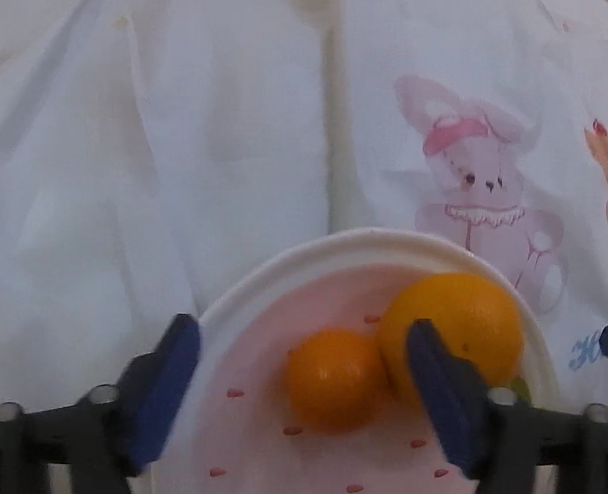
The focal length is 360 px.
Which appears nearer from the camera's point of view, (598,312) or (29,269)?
(29,269)

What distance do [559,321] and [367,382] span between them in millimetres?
141

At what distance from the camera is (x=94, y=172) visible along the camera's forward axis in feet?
0.469

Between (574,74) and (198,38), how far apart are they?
323mm

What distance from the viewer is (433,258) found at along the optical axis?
0.162 meters

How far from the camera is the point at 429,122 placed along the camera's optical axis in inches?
7.82

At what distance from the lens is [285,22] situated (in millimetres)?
188

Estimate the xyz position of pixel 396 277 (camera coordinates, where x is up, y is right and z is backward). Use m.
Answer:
(-0.014, 0.042, -0.160)

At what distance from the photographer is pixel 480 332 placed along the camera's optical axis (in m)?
0.125

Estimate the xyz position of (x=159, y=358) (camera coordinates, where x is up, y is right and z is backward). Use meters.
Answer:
(-0.032, -0.041, -0.094)

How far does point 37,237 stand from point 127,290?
49 millimetres

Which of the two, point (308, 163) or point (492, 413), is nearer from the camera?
point (492, 413)

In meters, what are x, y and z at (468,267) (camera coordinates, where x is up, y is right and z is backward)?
(-0.010, 0.079, -0.163)

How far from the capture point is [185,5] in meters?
0.180

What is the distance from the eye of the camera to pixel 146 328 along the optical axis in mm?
134

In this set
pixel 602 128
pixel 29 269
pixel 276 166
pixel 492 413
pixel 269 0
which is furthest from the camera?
pixel 602 128

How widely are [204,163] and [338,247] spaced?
71 millimetres

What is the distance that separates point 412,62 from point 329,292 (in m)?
0.162

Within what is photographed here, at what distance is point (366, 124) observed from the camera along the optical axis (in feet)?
0.601

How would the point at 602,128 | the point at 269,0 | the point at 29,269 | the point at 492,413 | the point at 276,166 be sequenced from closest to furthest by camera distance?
the point at 492,413 < the point at 29,269 < the point at 276,166 < the point at 269,0 < the point at 602,128

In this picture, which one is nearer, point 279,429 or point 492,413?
point 492,413

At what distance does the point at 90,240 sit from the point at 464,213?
186 millimetres

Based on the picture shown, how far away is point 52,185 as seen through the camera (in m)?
0.135
